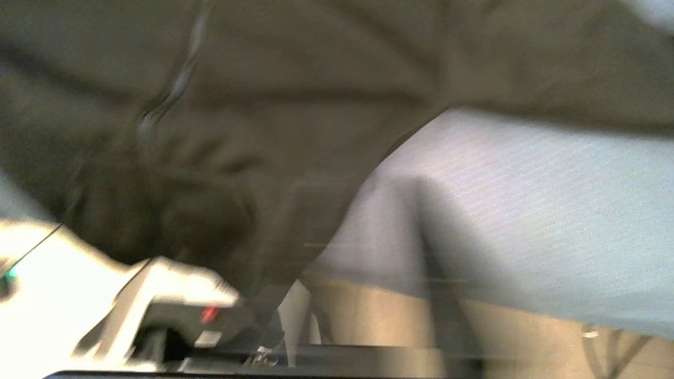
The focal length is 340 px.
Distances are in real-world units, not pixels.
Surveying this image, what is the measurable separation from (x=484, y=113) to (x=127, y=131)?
0.376 metres

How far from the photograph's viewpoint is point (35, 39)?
0.392 metres

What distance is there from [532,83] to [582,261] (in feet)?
0.640

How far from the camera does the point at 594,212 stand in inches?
13.93

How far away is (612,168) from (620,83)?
8.8cm

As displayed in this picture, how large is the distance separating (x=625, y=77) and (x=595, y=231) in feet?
0.536

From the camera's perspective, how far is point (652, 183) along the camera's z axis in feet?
1.152

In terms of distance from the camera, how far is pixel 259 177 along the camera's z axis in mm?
352

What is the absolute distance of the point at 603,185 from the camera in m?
0.354

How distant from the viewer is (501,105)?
0.361 metres

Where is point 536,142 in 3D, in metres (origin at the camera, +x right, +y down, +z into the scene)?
(0.211, -0.052, 0.360)

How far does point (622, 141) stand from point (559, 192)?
0.274 feet

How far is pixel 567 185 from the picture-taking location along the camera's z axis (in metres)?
0.356

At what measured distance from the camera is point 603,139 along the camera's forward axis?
35.4cm

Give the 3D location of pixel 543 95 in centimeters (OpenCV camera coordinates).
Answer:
(21.5, -10.1, 35.6)

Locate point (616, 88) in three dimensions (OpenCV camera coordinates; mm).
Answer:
(288, -107, 350)

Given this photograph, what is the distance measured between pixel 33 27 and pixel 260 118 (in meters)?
0.302

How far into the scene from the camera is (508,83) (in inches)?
14.14
